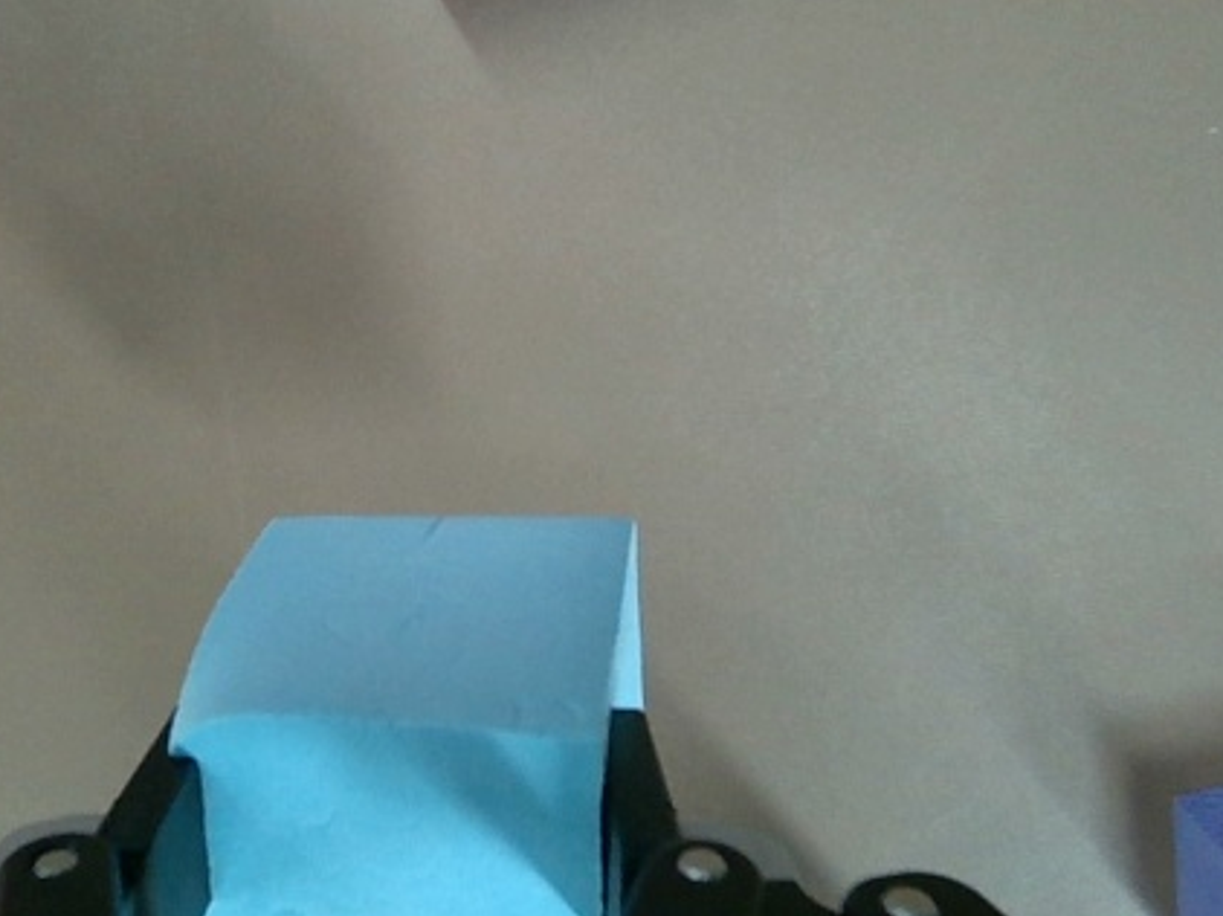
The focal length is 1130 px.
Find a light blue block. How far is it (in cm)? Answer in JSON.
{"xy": [401, 694], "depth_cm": 13.7}
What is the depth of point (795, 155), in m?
0.288
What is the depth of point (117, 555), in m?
0.330
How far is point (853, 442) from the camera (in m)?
0.312
